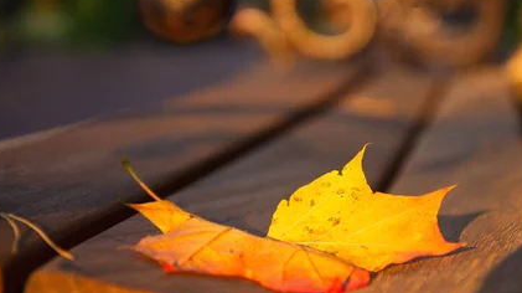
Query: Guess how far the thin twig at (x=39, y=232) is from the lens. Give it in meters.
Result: It's about 0.341 m away.
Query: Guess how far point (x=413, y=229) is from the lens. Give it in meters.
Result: It's about 0.328 m away.
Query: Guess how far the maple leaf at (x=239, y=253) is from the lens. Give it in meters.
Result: It's about 0.324 m away.
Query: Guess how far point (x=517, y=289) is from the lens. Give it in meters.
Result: It's about 0.292 m away.
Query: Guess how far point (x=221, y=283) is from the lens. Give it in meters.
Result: It's about 0.313 m away.
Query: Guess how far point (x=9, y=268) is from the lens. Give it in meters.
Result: It's about 0.321 m away.
